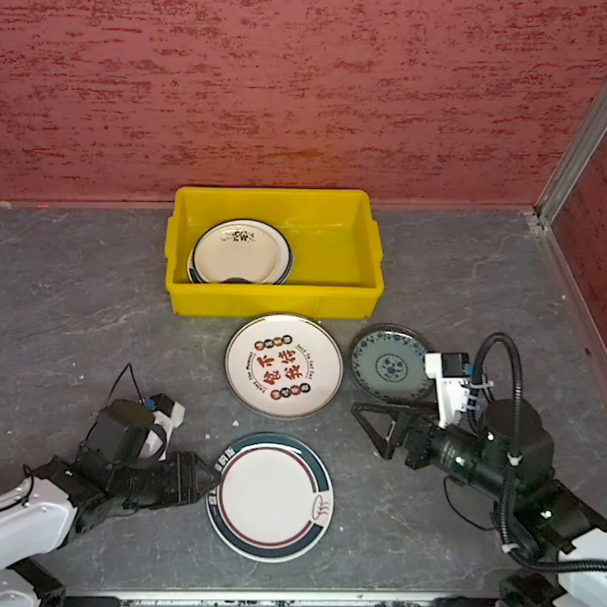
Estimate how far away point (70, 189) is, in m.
1.25
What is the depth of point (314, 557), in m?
0.81
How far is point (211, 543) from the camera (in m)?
0.82
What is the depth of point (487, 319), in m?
1.08
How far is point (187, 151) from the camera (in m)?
1.18
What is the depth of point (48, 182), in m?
1.24
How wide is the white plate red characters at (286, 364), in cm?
19.0
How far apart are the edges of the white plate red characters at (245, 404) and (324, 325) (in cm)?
19.5
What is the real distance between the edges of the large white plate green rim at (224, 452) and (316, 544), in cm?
17.9
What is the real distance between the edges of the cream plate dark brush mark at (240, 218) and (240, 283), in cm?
13.5
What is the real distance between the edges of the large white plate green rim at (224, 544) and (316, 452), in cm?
18.2
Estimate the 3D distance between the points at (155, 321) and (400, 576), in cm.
55.4
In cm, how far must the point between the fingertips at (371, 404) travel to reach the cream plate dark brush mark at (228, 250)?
42.1
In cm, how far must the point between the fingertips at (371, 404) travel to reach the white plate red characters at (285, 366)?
22.1
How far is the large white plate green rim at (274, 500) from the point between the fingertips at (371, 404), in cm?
20.1
